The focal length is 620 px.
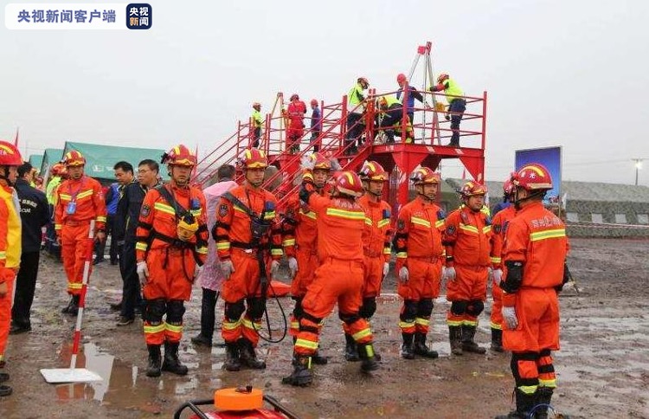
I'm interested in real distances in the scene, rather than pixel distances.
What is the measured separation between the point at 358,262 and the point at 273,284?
4952mm

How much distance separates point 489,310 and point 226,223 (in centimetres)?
634

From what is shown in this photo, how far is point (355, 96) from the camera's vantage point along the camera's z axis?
15.3 m

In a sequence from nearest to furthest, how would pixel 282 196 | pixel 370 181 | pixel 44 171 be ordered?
pixel 370 181 → pixel 282 196 → pixel 44 171

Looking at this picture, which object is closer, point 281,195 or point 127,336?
point 127,336

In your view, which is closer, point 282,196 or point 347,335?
point 347,335

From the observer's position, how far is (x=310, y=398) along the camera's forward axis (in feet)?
18.4

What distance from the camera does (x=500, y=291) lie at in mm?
7535

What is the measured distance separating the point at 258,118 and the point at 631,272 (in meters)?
12.5

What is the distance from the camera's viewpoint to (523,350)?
16.6 feet

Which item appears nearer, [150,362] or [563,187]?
[150,362]

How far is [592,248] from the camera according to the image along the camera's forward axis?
26141 mm

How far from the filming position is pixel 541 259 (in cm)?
503

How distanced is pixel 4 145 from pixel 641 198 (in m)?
39.7

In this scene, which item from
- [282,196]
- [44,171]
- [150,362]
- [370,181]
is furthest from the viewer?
[44,171]

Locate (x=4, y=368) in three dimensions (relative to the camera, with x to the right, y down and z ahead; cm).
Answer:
(-315, 156, 607)

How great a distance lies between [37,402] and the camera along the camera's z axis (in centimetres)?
511

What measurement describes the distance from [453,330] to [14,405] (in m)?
4.91

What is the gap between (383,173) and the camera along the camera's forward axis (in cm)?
725

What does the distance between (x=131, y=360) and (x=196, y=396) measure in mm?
1417

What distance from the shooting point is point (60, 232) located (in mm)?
8797

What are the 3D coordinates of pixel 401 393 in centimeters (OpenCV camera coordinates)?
(74, 176, 590)

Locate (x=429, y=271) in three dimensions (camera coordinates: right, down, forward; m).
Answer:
(1.25, 0.73, 7.31)
